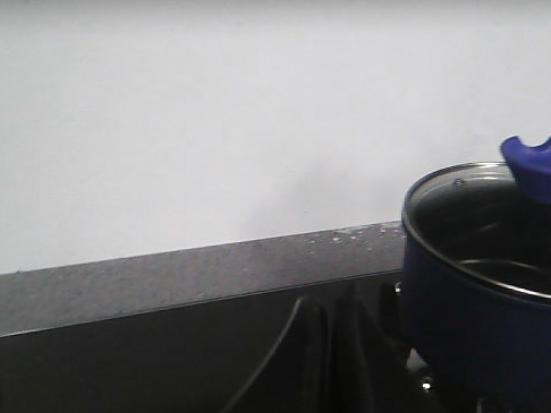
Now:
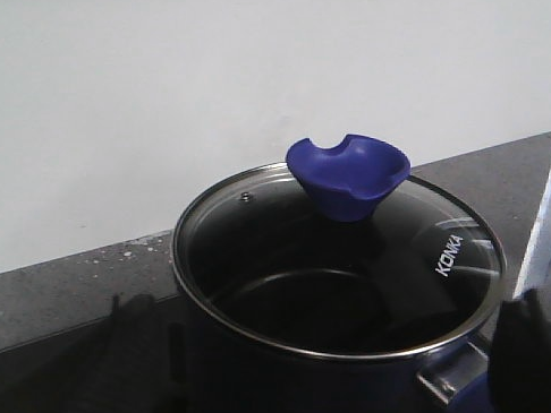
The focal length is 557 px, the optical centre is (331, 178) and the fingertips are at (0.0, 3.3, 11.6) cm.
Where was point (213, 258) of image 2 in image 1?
[434, 221]
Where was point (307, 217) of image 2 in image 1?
[508, 203]
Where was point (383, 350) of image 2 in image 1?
out of view
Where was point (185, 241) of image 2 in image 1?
[412, 207]
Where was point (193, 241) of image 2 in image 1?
[418, 208]
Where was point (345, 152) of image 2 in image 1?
[548, 150]
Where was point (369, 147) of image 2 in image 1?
out of view
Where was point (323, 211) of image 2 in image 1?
[528, 193]
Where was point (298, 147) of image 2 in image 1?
[509, 142]
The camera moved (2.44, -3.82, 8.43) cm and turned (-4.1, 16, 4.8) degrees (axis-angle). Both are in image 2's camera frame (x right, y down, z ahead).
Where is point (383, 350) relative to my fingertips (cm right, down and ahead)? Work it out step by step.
Same point in image 1: out of view, so can't triangulate
Depth ≈ 23.0 cm
Right of the camera = (x - centre x) * depth / focal length = (383 - 331) * 23.0 / 557 = 2.1 cm
Down from the camera = (y - centre y) * depth / focal length = (350 - 178) * 23.0 / 557 = 7.1 cm
From the fingertips = (right, down, depth) - fingertips = (2.1, 7.1, 23.0) - (0.0, 3.3, 11.6) = (2.1, 3.8, 11.4) cm
If I closed now, would that point be between the fingertips? no
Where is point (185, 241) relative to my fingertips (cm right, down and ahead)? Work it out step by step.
Same point in image 1: (412, 207)
Lens distortion: small
Without the rotation = (412, 207) rotated by (4.1, -16, -4.8) degrees = (256, 167)
Shift in y = 167 - 241 = -74 px
Pixels from centre = 167 - 178 = -11 px
Depth = (focal length * move down - pixels from centre * move ahead) / shift = (557 * (-3.82) - (-11) * 8.43) / (-74) = (-2127.74 - (-92.73)) / (-74) = -2035.01 / (-74) = 27.5 cm
Right of the camera = (x - centre x) * depth / focal length = (185 - 331) * 27.5 / 557 = -7.2 cm
Down from the camera = (y - centre y) * depth / focal length = (241 - 178) * 27.5 / 557 = 3.1 cm
From the fingertips = (right, down, depth) - fingertips = (-7.2, 3.1, 27.5) - (0.0, 3.3, 11.6) = (-7.2, -0.2, 15.9) cm
If I closed now, would that point be between the fingertips? no
